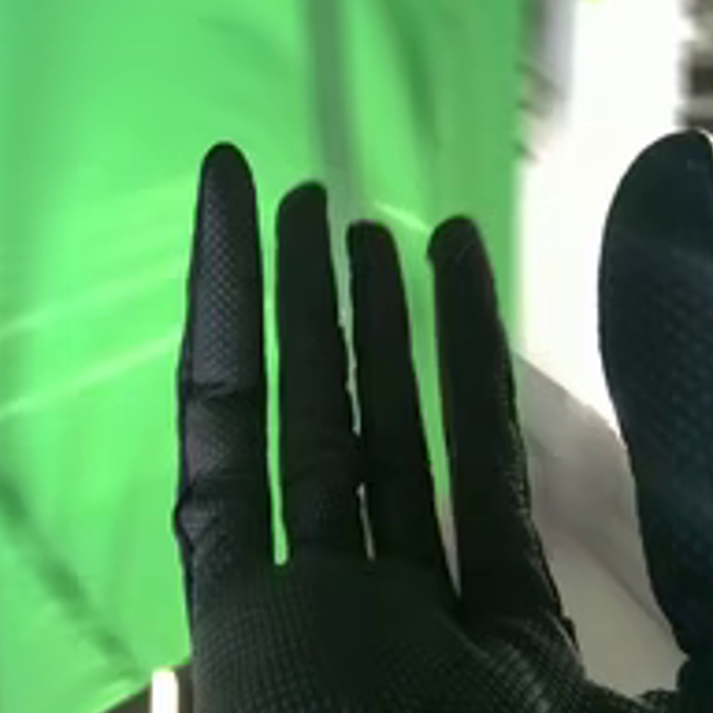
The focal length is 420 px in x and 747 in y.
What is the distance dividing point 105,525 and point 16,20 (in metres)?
0.678

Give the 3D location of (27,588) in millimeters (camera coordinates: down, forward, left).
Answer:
(323, 1089, 814)

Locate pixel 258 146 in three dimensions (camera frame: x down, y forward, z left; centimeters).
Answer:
(-29.7, 105.8, 24.5)

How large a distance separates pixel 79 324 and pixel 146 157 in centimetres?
27.4

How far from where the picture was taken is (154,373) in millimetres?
1086

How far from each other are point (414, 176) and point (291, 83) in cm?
36.9

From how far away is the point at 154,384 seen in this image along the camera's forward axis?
1.091 m

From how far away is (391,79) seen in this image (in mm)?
1128

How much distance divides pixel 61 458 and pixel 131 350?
0.221 meters

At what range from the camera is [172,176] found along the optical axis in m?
1.011

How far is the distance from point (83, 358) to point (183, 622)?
1.645 ft

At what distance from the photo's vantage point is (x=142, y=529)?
1.153m

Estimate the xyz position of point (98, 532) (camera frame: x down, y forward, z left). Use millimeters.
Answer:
(255, 1117, 662)

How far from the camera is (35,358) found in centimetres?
100.1

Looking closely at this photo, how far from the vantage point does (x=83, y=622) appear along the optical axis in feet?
3.763

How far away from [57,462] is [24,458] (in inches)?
2.56

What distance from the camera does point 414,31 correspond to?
1123 mm

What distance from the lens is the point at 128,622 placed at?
118.6 centimetres
